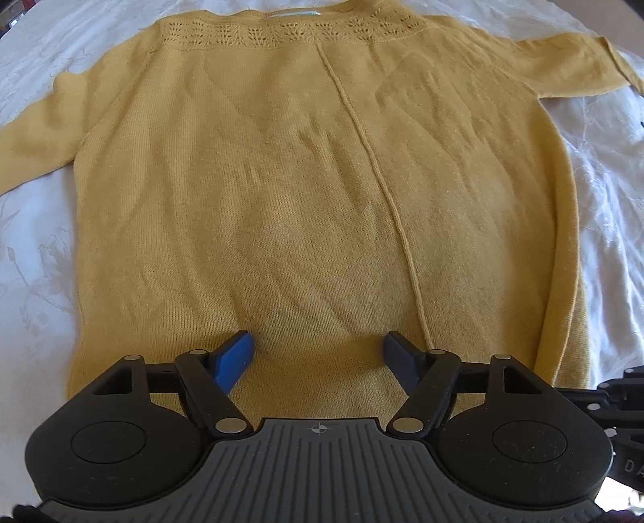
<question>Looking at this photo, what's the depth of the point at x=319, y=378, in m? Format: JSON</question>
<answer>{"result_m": 0.139}</answer>
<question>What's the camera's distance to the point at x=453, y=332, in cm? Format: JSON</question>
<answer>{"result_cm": 14.7}</answer>
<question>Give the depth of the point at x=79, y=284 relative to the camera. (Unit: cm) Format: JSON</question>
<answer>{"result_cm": 14.2}</answer>
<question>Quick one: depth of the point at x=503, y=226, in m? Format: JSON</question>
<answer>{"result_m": 0.167}</answer>
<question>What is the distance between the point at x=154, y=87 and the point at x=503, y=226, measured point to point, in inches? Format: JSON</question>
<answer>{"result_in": 11.0}</answer>
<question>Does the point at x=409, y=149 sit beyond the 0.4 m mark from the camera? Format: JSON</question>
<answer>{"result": false}</answer>
